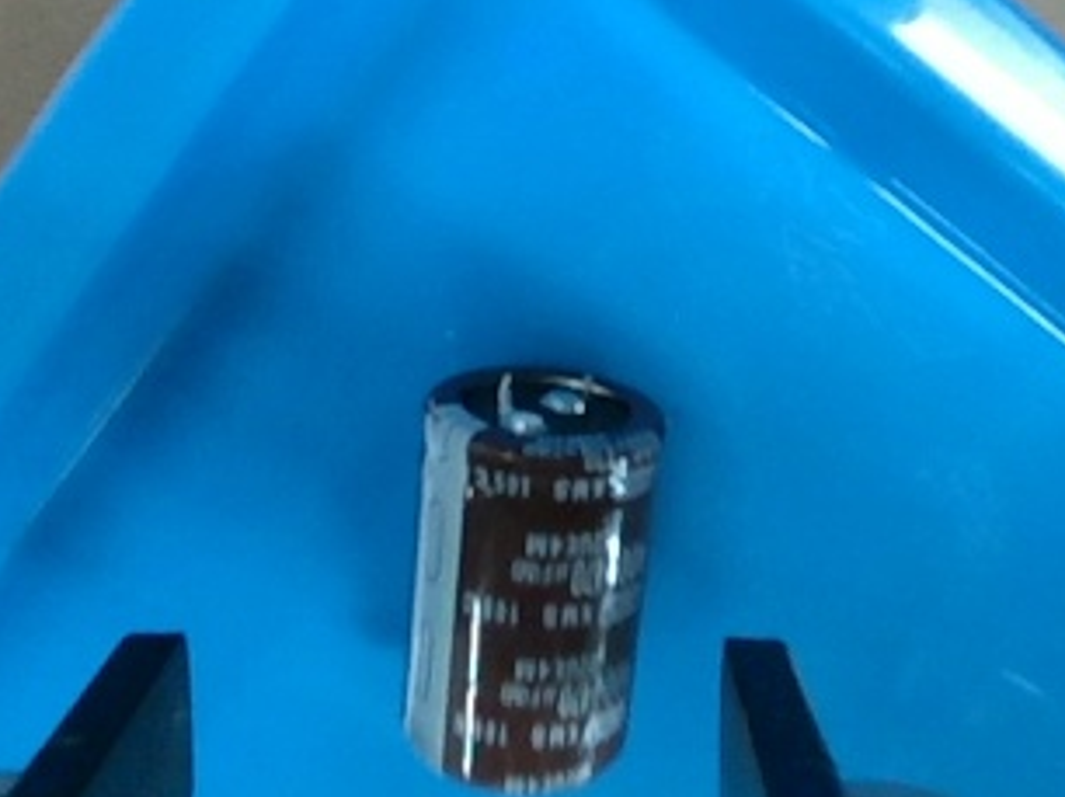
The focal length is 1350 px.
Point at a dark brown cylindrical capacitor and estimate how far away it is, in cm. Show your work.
Location: (537, 454)
Edge pixels: (501, 787), (551, 369)
Size in the image = √((551 - 501)² + (787 - 369)²) = 421 px
Actual size ≈ 5.2 cm
Distance from the camera = focal length × actual size / size in the image = 1350 × 5.2 / 421 = 16.7 cm
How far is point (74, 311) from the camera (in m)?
0.151
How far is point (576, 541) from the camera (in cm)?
15.8
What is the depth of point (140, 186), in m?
0.147
